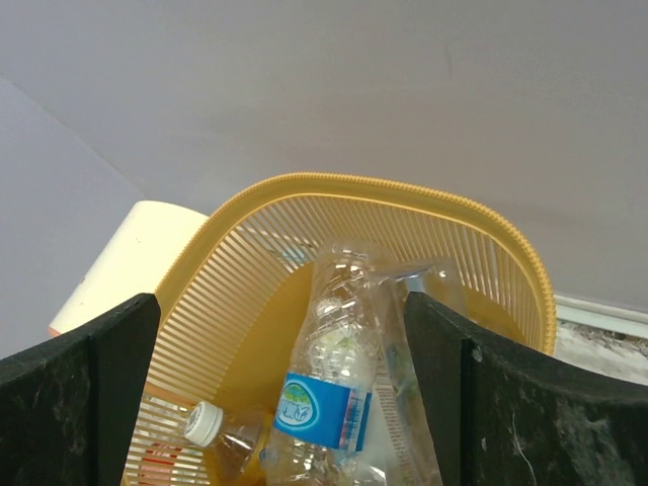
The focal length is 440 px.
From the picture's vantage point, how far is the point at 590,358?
44.9cm

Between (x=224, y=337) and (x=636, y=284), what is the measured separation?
0.38 meters

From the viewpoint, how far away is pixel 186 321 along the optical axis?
1.089 ft

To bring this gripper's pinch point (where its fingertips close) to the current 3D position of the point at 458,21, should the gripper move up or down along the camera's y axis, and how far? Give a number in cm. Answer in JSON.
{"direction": "up", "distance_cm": 14.8}

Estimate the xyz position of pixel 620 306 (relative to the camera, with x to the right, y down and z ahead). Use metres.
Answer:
(0.303, 0.065, 0.463)

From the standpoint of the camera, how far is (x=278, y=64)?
0.35 meters

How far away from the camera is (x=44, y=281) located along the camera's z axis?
70.7 cm

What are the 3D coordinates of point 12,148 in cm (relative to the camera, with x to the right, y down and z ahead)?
(-47.7, -14.5, 64.1)

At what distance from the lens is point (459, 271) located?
0.999ft

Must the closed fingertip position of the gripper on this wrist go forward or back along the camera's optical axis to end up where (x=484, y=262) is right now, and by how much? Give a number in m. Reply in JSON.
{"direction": "forward", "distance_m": 0.120}

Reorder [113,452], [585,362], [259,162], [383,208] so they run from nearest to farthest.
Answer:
[113,452], [383,208], [585,362], [259,162]

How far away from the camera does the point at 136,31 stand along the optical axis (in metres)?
0.39

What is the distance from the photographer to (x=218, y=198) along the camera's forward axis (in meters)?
0.69

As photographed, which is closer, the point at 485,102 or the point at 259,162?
the point at 485,102

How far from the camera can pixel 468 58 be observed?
27.9cm

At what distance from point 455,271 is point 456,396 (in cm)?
21.1

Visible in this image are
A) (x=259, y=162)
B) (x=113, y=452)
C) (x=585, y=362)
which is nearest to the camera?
(x=113, y=452)

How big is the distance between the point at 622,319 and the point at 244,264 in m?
0.38

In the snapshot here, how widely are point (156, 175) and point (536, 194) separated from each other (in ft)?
1.89

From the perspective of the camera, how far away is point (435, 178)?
0.41 meters

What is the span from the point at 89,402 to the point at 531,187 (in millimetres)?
356

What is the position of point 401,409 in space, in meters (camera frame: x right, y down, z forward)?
(0.054, 0.117, 0.311)

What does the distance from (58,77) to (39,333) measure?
42.7 cm

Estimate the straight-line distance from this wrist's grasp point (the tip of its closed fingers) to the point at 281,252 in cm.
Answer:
22.3

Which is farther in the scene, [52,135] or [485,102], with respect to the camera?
[52,135]

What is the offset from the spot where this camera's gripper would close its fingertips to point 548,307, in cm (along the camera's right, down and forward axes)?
(11.4, 0.9, 4.9)

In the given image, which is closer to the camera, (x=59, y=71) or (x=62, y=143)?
(x=59, y=71)
